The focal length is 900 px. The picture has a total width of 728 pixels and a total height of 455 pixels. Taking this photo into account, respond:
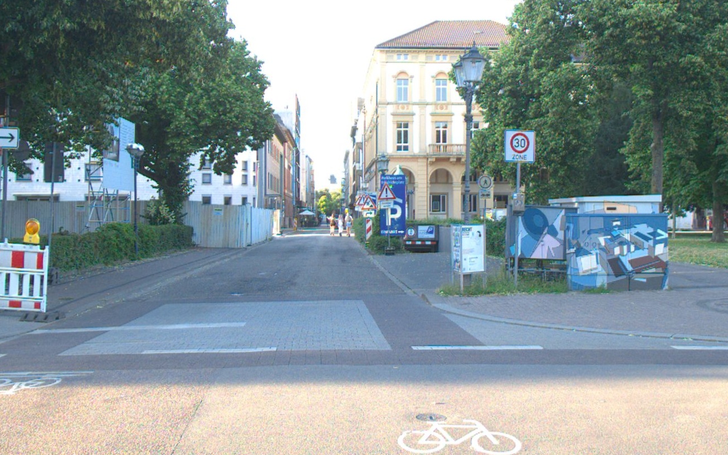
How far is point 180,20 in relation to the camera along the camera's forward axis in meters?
16.6

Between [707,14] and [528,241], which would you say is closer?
[528,241]

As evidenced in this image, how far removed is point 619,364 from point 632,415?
95.2 inches

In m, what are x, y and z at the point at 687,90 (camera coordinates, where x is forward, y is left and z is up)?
(27.58, -9.95, 4.02)

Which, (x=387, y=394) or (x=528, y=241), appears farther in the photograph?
(x=528, y=241)

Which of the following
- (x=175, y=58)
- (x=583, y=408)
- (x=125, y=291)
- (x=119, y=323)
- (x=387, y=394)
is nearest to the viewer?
(x=583, y=408)

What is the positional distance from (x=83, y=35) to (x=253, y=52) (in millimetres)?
24664

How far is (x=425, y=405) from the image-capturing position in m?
6.89

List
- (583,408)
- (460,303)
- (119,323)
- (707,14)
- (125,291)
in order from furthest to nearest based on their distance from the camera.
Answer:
(707,14) → (125,291) → (460,303) → (119,323) → (583,408)

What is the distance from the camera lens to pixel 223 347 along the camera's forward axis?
406 inches

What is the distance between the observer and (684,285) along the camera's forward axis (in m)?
18.0

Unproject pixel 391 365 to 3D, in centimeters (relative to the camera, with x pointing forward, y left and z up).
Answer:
(872, -26, -127)

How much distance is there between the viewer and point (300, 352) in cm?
972

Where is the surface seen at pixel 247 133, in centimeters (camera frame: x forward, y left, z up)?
(3881, 504, 387)

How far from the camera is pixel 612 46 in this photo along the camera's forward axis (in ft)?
89.6

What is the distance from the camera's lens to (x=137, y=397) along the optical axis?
7.26m

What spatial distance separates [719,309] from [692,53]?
17.4 metres

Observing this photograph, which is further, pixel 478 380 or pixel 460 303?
pixel 460 303

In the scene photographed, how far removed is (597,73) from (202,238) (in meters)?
20.7

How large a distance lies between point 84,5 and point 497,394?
11.4m

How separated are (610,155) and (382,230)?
23073mm

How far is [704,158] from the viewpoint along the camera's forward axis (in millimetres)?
37452

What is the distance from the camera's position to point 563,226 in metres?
17.9
